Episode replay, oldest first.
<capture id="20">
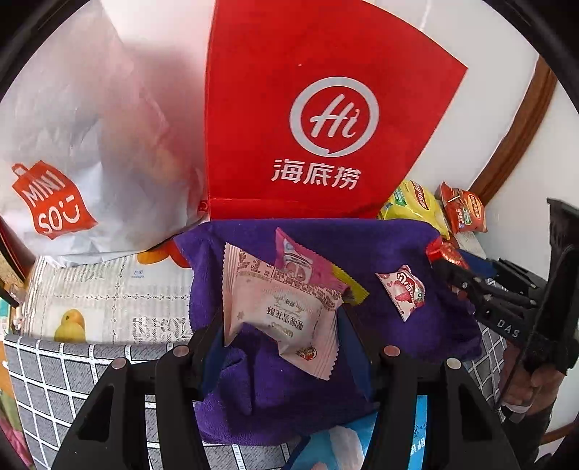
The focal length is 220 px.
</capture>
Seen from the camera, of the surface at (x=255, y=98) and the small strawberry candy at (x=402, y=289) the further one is the small strawberry candy at (x=402, y=289).
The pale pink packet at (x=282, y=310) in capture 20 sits 10 centimeters from the camera.
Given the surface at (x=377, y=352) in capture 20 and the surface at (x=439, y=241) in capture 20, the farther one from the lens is the surface at (x=439, y=241) in capture 20.
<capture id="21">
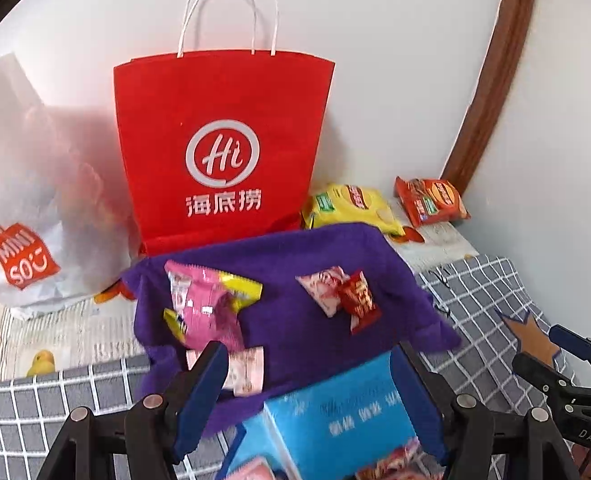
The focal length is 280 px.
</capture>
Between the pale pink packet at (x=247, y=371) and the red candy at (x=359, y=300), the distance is 15 centimeters.
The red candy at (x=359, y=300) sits 31 centimeters from the camera.
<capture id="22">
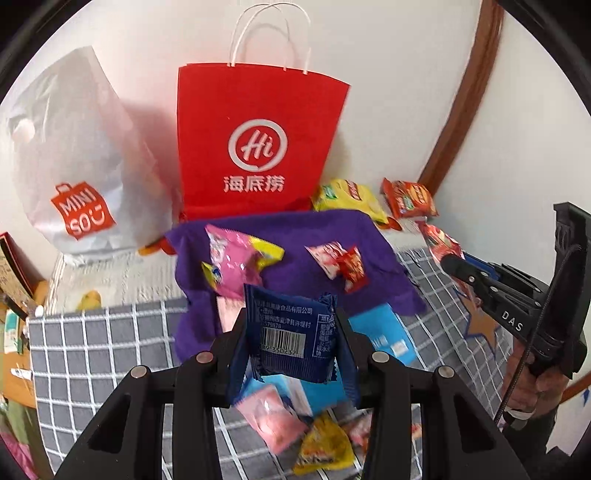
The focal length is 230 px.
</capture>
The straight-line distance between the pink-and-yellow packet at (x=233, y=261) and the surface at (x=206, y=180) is 14 centimeters.
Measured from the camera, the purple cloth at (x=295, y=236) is 40 centimeters away.
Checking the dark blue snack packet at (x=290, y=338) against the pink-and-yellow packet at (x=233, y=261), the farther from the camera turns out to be the pink-and-yellow packet.
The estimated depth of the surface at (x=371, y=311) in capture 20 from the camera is 23 centimeters.
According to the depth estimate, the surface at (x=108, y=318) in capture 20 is 17 centimeters from the camera.
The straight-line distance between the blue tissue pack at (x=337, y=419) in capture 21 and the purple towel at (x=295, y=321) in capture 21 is 14 centimeters.
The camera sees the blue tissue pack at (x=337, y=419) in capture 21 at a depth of 18 centimeters.
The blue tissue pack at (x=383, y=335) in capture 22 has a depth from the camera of 24 centimeters.
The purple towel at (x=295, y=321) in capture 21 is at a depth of 31 centimeters.
